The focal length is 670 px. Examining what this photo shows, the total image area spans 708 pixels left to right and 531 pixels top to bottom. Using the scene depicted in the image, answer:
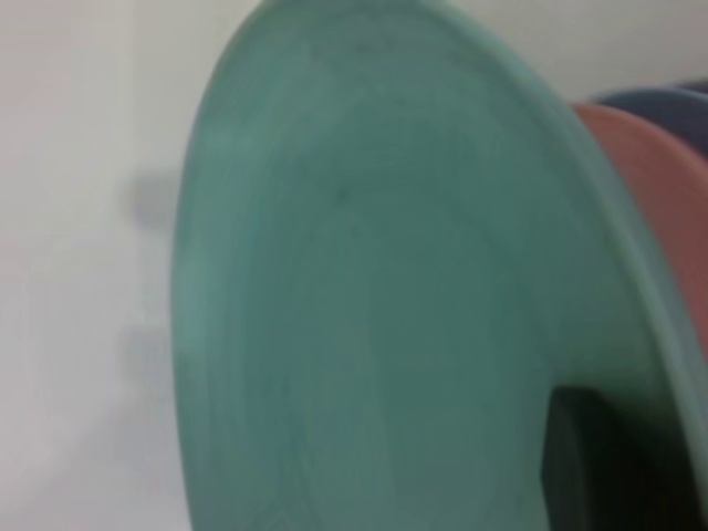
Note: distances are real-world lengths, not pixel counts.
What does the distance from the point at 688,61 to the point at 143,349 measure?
359 mm

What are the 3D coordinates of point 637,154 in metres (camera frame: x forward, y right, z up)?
(0.239, 0.102, 0.041)

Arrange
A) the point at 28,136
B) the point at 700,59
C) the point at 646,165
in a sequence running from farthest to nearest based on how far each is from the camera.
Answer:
the point at 700,59 → the point at 28,136 → the point at 646,165

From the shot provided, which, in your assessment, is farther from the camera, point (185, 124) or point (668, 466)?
point (185, 124)

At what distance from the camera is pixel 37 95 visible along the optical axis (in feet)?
1.009

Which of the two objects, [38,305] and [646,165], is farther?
[38,305]

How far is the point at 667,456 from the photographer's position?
115 millimetres

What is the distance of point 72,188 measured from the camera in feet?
1.036

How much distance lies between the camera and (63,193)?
12.39 inches

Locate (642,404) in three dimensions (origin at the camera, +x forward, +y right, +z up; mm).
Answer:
(122, 53, -24)

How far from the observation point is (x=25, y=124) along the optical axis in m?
0.307

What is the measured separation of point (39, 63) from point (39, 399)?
156 mm

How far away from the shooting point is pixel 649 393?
12.4 centimetres

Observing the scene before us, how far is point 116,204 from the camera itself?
1.057 ft

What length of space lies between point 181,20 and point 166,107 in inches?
1.65

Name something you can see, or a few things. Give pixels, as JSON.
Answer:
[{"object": "salmon-pink plate", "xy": [663, 210]}]

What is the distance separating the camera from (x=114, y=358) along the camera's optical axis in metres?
0.329
